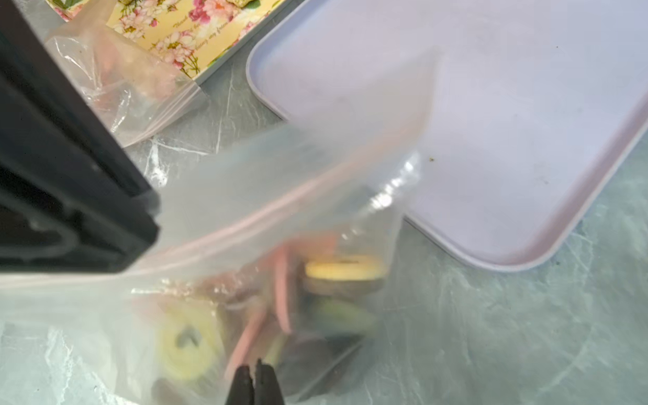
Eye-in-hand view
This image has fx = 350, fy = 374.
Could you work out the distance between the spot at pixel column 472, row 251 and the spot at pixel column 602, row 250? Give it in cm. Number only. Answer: 6.5
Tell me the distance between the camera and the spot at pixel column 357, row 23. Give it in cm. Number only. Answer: 28.0
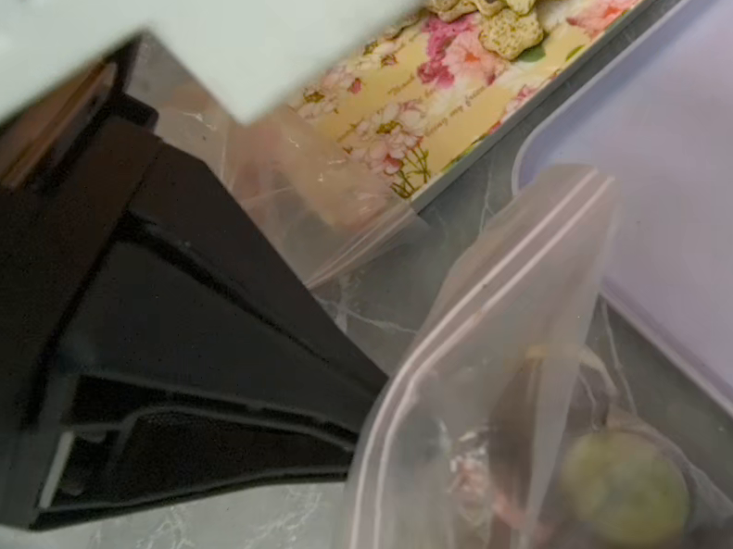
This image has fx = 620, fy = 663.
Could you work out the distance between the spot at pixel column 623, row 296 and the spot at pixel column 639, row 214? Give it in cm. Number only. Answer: 3.4
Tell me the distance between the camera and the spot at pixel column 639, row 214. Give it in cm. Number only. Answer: 22.5
